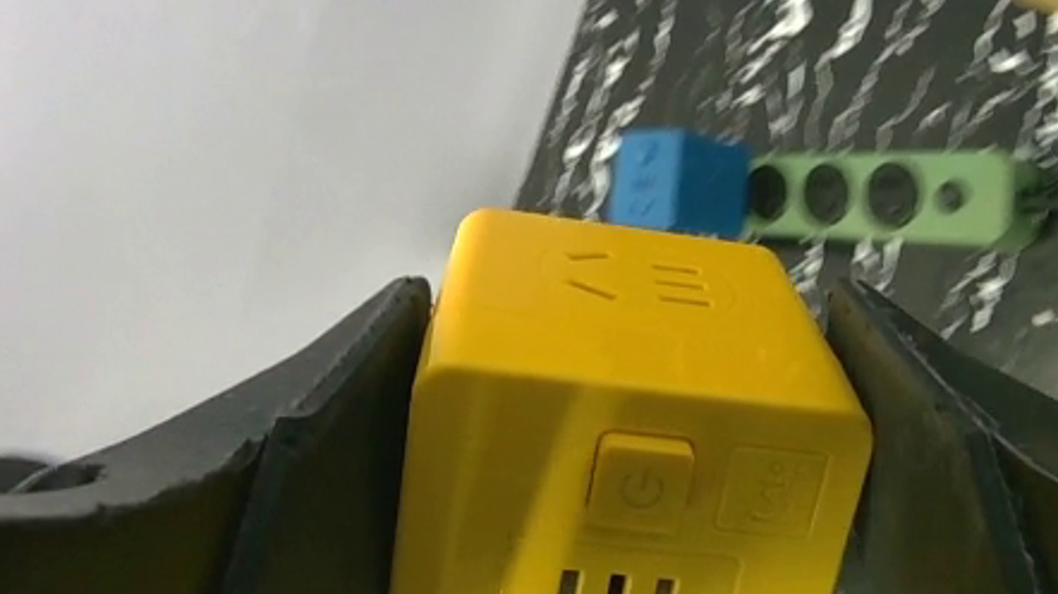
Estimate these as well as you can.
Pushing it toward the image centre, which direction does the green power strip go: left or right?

Left

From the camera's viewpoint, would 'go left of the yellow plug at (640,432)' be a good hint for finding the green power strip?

No

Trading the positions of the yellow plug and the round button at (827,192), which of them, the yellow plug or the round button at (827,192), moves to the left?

The round button

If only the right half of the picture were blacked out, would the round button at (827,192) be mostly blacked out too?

Yes

